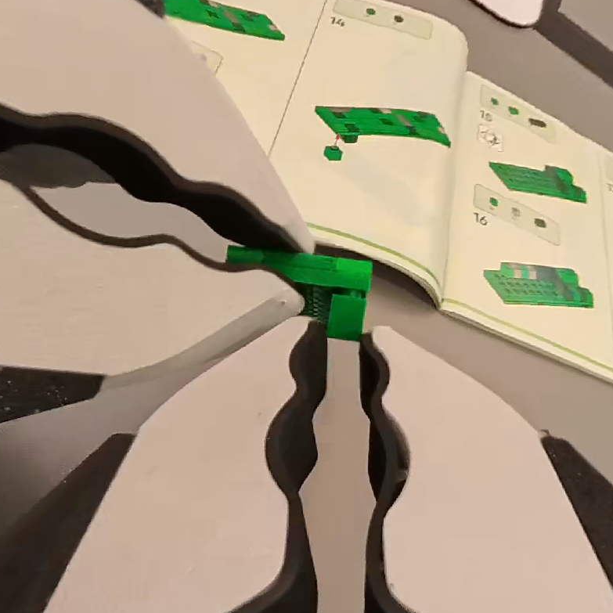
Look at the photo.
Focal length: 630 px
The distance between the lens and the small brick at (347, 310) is 5.4 inches.
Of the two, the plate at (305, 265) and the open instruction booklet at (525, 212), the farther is the open instruction booklet.
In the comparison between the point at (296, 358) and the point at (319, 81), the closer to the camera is the point at (296, 358).
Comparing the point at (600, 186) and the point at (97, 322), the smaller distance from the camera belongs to the point at (97, 322).
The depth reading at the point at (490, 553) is 2.8 inches.
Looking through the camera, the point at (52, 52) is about 3.9 inches away.
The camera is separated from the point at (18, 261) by 3.7 inches.
